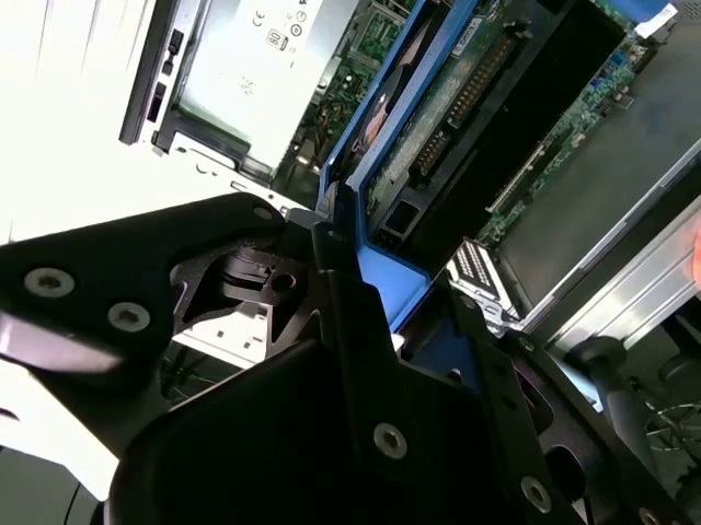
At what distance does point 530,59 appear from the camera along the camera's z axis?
0.364 ft

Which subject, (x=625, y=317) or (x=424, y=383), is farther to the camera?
(x=625, y=317)

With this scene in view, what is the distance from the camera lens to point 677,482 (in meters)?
1.62

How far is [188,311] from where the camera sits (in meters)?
0.10

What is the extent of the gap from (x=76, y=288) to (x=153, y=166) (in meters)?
0.26

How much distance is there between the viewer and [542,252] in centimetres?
39.3

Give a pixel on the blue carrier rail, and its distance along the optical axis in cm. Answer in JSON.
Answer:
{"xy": [392, 284], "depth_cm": 13.5}

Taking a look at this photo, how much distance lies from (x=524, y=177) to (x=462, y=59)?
35.4 cm

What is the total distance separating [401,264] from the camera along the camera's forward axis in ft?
0.43

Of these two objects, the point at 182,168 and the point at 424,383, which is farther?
the point at 182,168

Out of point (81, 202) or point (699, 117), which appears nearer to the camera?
point (699, 117)

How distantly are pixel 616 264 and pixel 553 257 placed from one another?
0.06 metres

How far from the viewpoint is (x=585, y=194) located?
0.38 metres

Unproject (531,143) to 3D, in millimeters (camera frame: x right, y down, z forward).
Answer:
(50, -32, 119)

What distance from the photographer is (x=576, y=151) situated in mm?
431

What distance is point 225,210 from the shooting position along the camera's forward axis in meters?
0.10

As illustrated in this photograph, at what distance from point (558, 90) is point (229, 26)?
0.712 ft

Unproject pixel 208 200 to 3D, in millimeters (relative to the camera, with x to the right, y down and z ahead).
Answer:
(-33, -14, 103)
